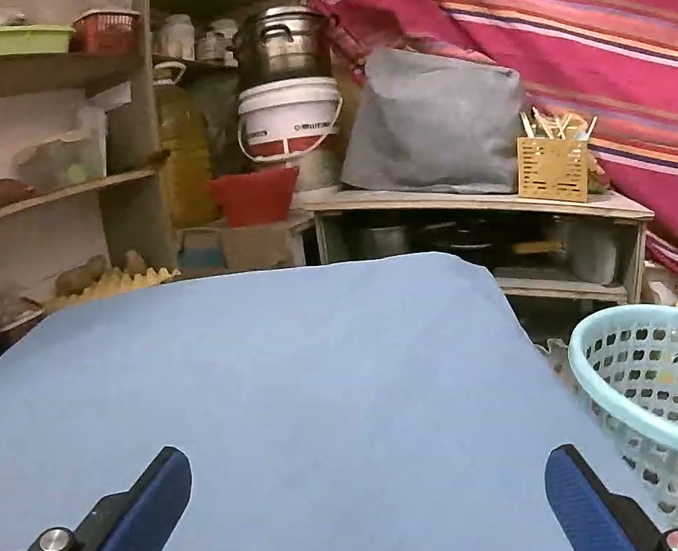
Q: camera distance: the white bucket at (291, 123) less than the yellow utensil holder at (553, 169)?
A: No
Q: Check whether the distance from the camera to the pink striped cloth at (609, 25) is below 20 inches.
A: No
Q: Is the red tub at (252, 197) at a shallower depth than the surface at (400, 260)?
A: No
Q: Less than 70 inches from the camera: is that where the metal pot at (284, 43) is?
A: Yes
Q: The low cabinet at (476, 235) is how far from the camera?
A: Approximately 39.2 inches
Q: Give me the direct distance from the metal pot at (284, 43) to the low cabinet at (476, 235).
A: Approximately 29.1 inches
